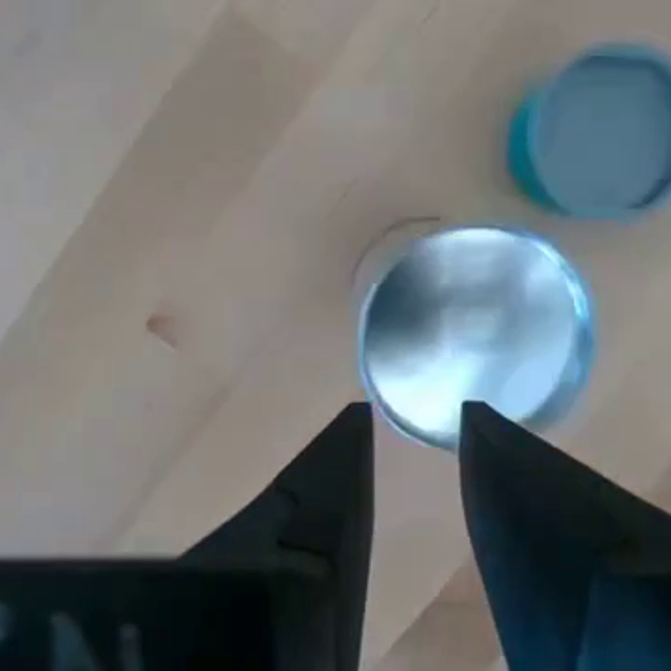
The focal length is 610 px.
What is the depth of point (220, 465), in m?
0.28
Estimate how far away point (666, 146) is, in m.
0.23
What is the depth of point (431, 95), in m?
0.25
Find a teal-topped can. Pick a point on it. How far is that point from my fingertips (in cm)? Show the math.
Where the fingertips would meet: at (408, 437), depth: about 10.9 cm
Teal-topped can: at (604, 127), depth: about 23.1 cm
Forward = object depth - fingertip depth = 23.1 - 10.9 = 12.2 cm
Right of the fingertips: about 8.7 cm
Down from the fingertips: about -9.8 cm
Distance = sqrt(forward^2 + right^2 + down^2) = sqrt(12.2^2 + 8.7^2 + (-9.8)^2) = 17.9 cm
